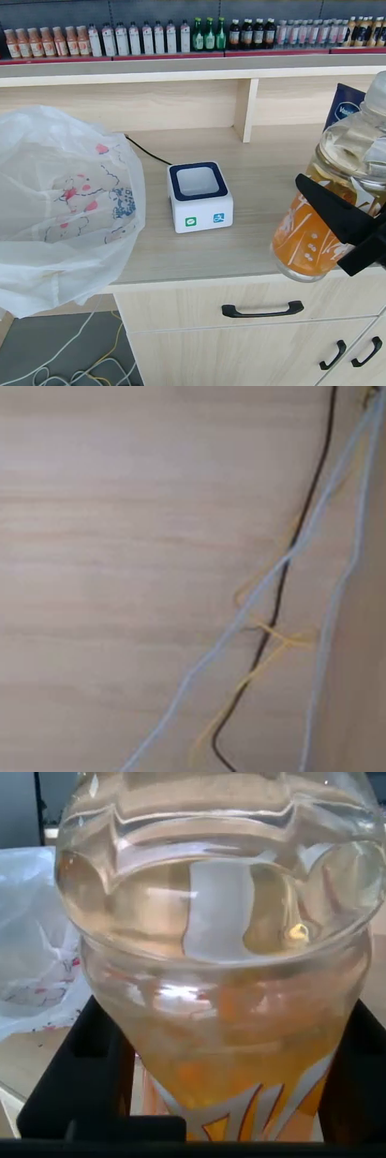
Query: Can you tell how far pixel x=329, y=677 is from the camera?
Result: 0.970 m or so.
Query: Can you tell how far pixel x=149, y=698 is from the camera?
Result: 1.069 m or so.
Query: Can you tell how far pixel x=168, y=396 is from the camera?
Result: 0.782 m or so.
Query: Can you tell how far pixel x=202, y=645 is from the camera?
Result: 1.000 m or so.
Query: Can you tell how far pixel x=22, y=720 is from the camera?
Result: 1.105 m or so.
Query: Can you tell how far pixel x=284, y=712 is from the camera?
Result: 1.075 m or so.
Query: Tell me the distance from the viewpoint to pixel x=87, y=648.
Result: About 1.006 m.
